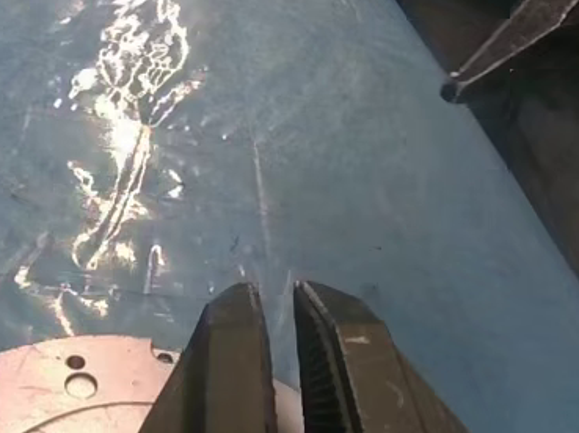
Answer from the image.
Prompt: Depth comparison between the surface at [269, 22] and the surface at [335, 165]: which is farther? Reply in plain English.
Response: Between the surface at [269, 22] and the surface at [335, 165], the one lying at greater depth is the surface at [269, 22].

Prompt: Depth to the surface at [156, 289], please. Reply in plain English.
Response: The surface at [156, 289] is at a depth of 6.8 in.

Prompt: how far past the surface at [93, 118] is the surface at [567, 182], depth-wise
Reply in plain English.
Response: The distance from the camera to the surface at [567, 182] minus the distance to the surface at [93, 118] comes out to 14.9 in.

